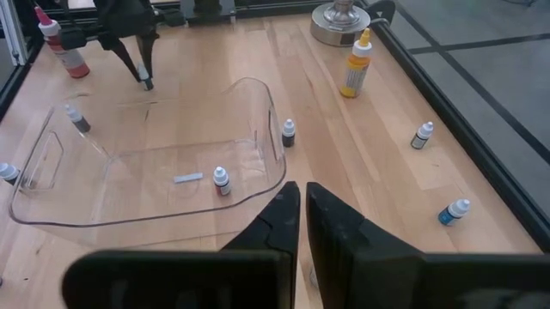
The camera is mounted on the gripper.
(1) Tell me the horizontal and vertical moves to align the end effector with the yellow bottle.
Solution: 11.9 centimetres right, 4.6 centimetres up.
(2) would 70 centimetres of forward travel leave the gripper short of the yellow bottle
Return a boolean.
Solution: False
